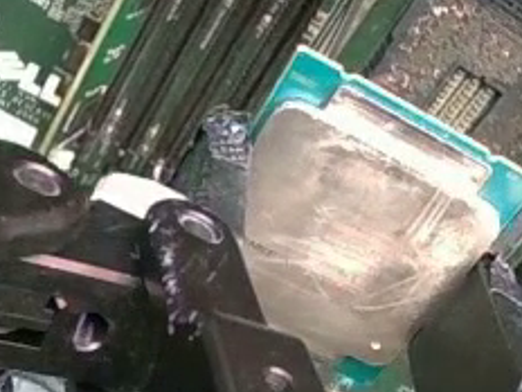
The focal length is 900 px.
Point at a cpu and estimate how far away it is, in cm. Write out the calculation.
Position in the image: (358, 217)
Endpoints: (248, 162), (452, 278)
Size in pixels = sqrt((452 - 248)**2 + (278 - 162)**2) = 235 px
Actual size ~ 3.9 cm
Depth = focal length * actual size / size in pixels = 900 * 3.9 / 235 = 14.9 cm
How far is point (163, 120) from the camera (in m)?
0.226
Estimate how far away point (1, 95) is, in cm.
22.7
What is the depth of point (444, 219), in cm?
14.2
